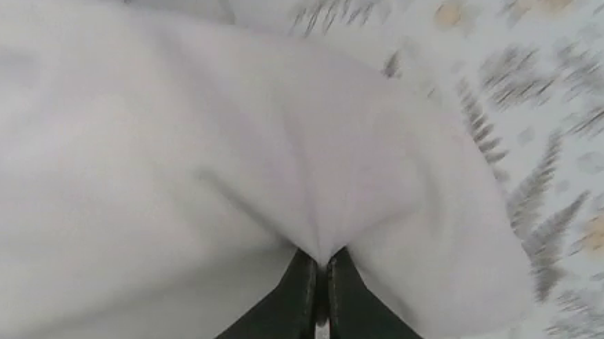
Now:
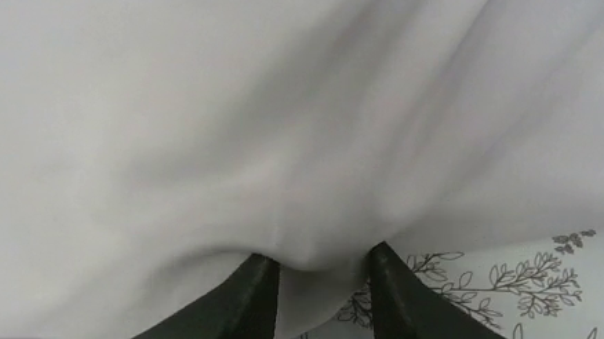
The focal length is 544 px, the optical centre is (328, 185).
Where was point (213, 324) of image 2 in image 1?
on the gripper
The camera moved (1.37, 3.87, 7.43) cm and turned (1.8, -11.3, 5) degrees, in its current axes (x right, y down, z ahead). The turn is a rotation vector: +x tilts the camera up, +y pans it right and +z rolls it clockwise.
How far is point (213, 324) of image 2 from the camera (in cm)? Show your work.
Match in image 1: it moves with the camera, so can't triangulate
Estimated depth ~ 8.9 cm
